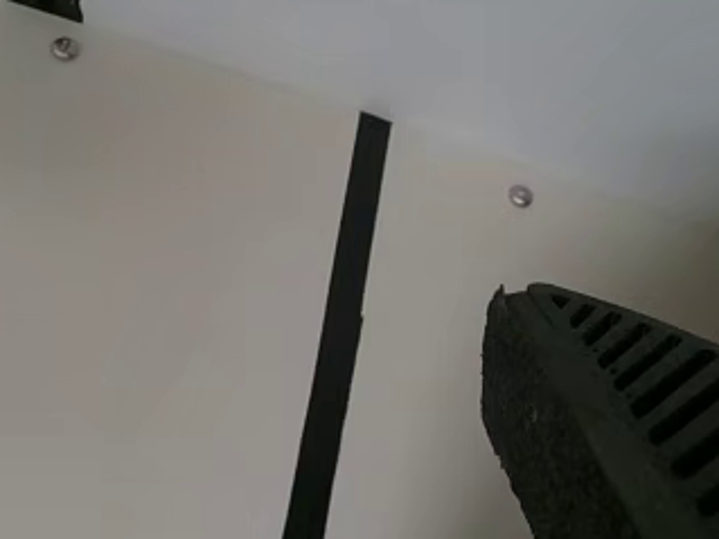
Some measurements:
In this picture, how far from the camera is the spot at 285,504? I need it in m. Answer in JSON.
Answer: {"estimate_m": 0.398}
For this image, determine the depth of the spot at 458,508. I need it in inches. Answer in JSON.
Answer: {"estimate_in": 16.8}
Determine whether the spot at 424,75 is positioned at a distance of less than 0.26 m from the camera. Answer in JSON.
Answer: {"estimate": false}
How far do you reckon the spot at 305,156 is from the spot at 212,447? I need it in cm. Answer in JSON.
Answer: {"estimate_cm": 15.9}
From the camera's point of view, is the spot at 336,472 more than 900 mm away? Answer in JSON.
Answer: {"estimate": false}
